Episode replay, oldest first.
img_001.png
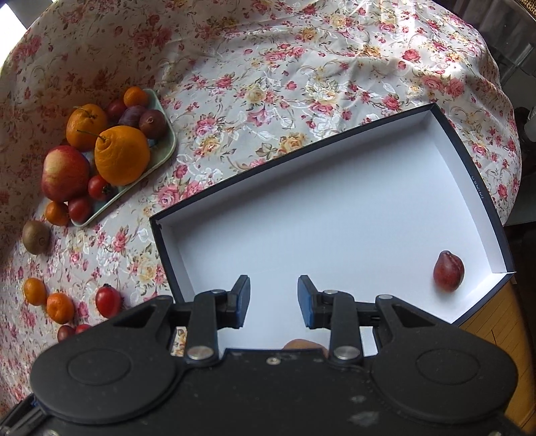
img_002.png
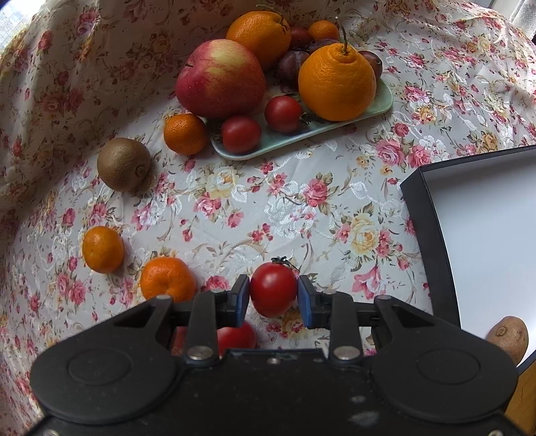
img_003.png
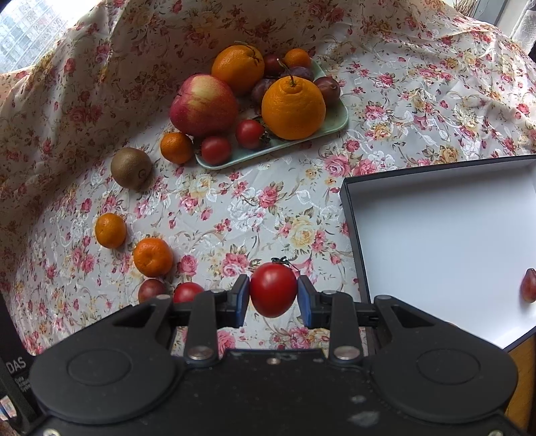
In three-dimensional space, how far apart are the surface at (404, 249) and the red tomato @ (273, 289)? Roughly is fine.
Looks like 16 centimeters.
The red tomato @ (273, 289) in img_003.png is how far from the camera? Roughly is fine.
About 13 centimeters.
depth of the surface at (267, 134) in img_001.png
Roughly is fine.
Estimated at 27 centimeters.
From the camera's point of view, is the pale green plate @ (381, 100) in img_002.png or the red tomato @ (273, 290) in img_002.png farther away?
The pale green plate is farther.
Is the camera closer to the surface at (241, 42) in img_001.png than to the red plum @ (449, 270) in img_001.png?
No.
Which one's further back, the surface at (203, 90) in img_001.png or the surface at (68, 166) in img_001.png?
The surface at (203, 90) in img_001.png lies farther out.
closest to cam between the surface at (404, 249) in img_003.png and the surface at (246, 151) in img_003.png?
The nearer one is the surface at (404, 249) in img_003.png.
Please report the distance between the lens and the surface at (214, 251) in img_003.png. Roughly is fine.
Looks like 25 centimeters.
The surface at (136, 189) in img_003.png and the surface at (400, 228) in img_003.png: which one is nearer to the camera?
The surface at (400, 228) in img_003.png is closer to the camera.
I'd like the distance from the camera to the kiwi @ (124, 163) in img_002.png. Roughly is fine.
Estimated at 19 centimeters.
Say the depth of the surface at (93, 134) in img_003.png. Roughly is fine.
I'd estimate 29 centimeters.
